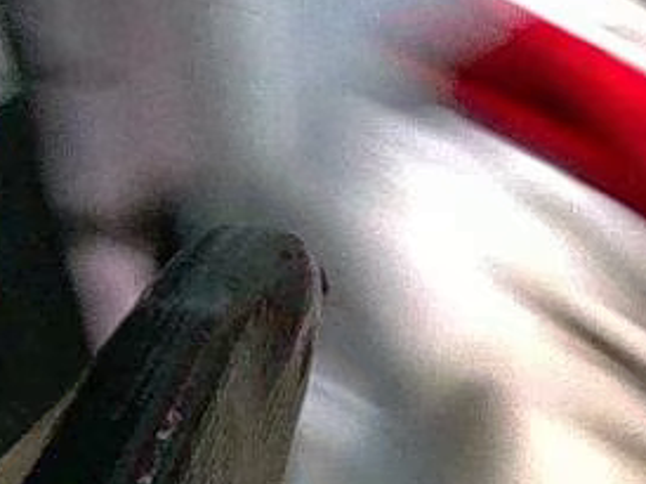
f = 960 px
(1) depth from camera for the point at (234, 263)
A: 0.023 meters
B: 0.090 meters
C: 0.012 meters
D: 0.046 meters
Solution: B
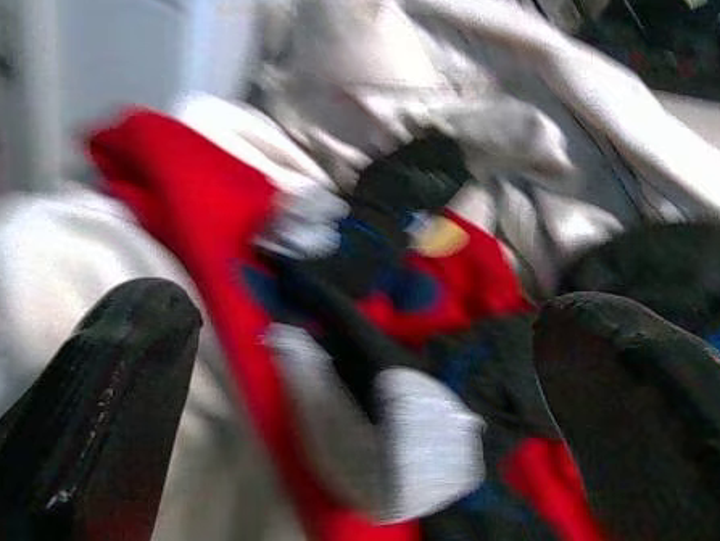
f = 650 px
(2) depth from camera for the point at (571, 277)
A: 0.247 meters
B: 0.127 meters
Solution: A
